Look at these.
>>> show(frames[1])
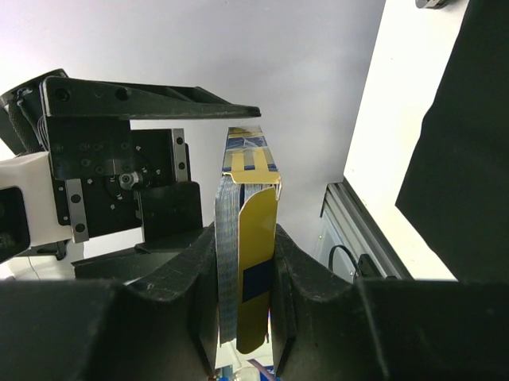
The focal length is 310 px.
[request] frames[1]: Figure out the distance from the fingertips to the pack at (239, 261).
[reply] Approx. 4.4 centimeters
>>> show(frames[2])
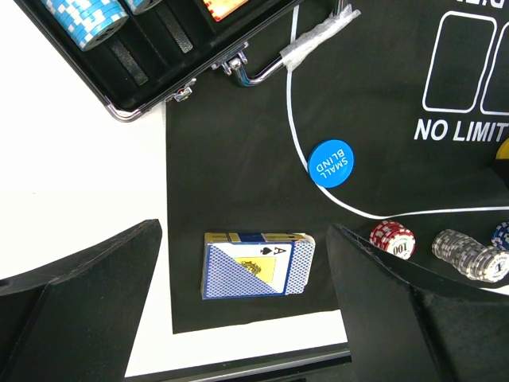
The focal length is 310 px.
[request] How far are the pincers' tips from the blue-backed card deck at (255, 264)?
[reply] Approx. 17.8 centimeters
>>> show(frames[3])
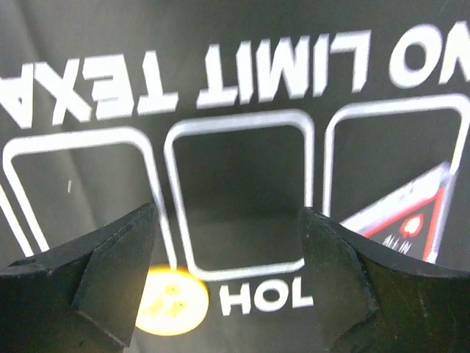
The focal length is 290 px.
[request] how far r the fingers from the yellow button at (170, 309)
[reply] Approx. 8.1 centimeters
